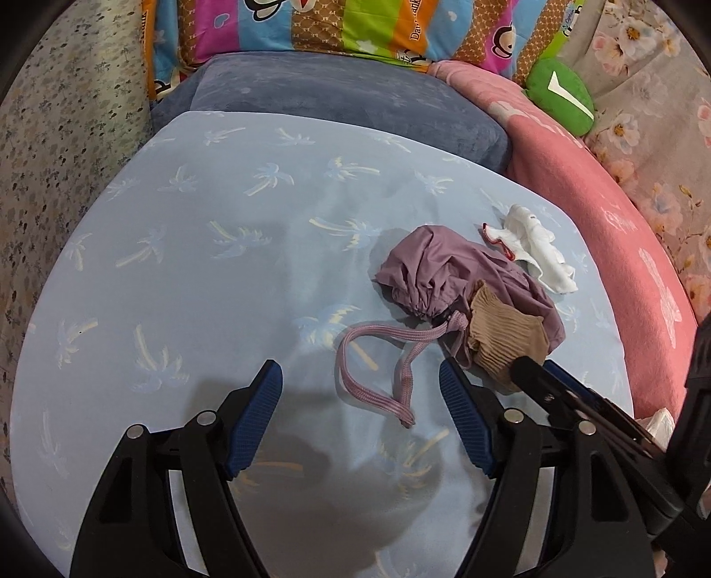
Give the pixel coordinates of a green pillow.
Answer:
[560, 95]

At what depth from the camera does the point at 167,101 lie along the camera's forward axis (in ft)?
1.41

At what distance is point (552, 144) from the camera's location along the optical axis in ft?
1.48

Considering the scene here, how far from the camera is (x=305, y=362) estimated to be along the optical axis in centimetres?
15.2

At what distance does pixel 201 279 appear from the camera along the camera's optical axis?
16.1 centimetres

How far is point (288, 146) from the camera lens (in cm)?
25.6

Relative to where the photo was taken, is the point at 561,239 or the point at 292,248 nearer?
the point at 292,248

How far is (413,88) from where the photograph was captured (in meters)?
0.53

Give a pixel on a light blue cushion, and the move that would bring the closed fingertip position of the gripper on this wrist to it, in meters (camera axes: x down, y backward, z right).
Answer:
(199,289), offset (-0.036, -0.027, -0.107)

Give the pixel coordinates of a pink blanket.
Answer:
(622,230)

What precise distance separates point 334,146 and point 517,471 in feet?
1.02

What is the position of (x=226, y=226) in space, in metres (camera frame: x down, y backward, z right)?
(-0.049, -0.187, -0.104)

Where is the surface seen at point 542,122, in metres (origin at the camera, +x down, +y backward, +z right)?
(-0.497, -0.559, 0.535)

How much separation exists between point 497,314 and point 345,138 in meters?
0.25

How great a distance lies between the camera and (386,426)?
14.4 centimetres

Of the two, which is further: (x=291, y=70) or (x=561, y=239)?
(x=291, y=70)

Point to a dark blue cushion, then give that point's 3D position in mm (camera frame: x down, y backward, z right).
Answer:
(346, 98), at (-325, -378, -25)

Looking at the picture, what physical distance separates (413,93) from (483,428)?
0.66m

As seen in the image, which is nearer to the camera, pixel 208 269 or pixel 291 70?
pixel 208 269

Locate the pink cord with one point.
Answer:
(377, 368)

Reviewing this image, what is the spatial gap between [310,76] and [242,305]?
1.565 ft

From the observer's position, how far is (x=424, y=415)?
0.15 metres
